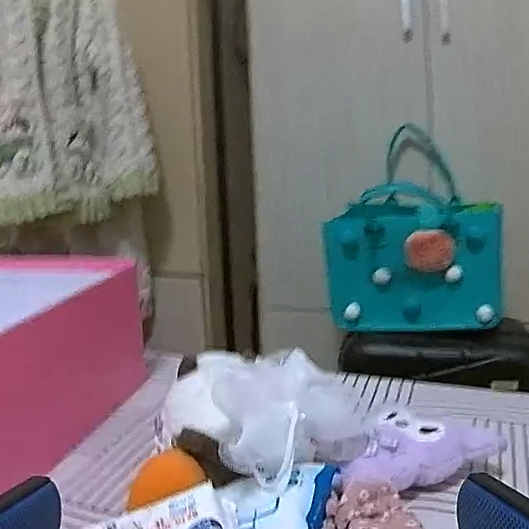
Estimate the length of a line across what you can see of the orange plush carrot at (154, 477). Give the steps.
True span: about 4.1 cm
Edges: (129, 488), (197, 461)
Span in pixels = sqrt((197 - 129)^2 + (488 - 461)^2) = 73 px
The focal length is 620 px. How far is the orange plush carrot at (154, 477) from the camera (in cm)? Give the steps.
Depth = focal length * true span / span in pixels = 620 * 4.1 / 73 = 34.8 cm
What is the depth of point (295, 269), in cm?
120.2
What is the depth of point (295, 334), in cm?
124.5
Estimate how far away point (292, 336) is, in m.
1.247
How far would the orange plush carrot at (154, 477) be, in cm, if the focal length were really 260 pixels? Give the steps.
Depth = focal length * true span / span in pixels = 260 * 4.1 / 73 = 14.6 cm
